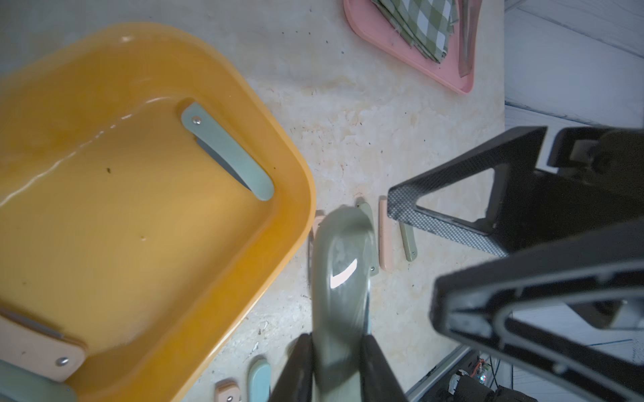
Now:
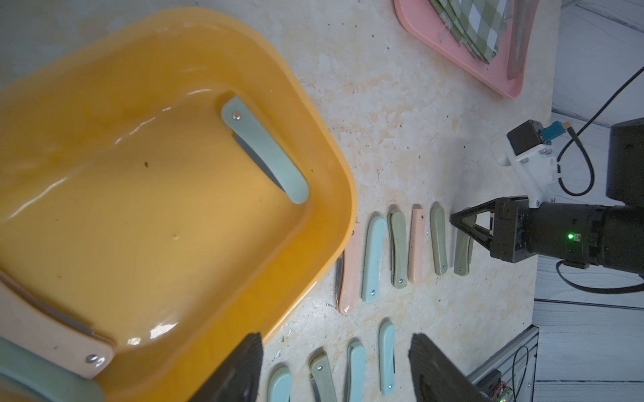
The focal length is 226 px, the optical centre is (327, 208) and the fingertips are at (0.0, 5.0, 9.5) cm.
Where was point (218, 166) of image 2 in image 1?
[182, 169]
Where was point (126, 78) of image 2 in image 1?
[80, 88]
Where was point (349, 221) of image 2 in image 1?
[308, 214]
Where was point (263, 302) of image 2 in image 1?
[232, 294]
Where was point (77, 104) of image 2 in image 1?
[31, 114]
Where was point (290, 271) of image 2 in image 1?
[258, 263]
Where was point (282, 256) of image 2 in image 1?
[251, 251]
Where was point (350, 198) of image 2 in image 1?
[309, 192]
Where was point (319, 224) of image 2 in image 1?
[285, 218]
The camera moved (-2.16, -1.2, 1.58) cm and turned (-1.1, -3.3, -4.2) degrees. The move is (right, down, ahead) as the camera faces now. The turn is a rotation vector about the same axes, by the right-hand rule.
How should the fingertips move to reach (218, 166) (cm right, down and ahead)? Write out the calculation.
Same point in image 1: (182, 169)
Lens distortion: small
With the camera's turn undone = (182, 169) rotated by (1.1, 3.3, 4.2) degrees = (202, 156)
Disparity in x = 202 - 218 = -16 px
Pixels from centre = 202 - 327 = -125 px
Depth = (focal length · move right - pixels from centre · move ahead) / disparity = (226 · (-2.16) - (-125) · 1.58) / (-16) = (-488.16 - (-197.5)) / (-16) = -290.66 / (-16) = 18.2 cm
Right of the camera ≈ -8.8 cm
Down from the camera ≈ -3.2 cm
From the fingertips = (right, down, depth) - fingertips = (-8.8, -3.2, 18.2) - (0.0, 5.0, 9.5) = (-8.8, -8.2, 8.7) cm
Between the fingers? no
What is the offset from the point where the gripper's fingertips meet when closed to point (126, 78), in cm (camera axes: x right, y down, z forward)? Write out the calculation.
Same point in image 1: (80, 88)
Lens distortion: small
With the camera's turn undone = (80, 88) rotated by (1.1, 3.3, 4.2) degrees = (113, 73)
Disparity in x = 113 - 126 = -13 px
Pixels from centre = 113 - 327 = -214 px
Depth = (focal length · move right - pixels from centre · move ahead) / disparity = (226 · (-2.16) - (-214) · 1.58) / (-13) = (-488.16 - (-338.12)) / (-13) = -150.04 / (-13) = 11.5 cm
Right of the camera ≈ -10.2 cm
Down from the camera ≈ -6.3 cm
From the fingertips = (right, down, depth) - fingertips = (-10.2, -6.3, 11.5) - (0.0, 5.0, 9.5) = (-10.2, -11.3, 2.0) cm
Between the fingers? no
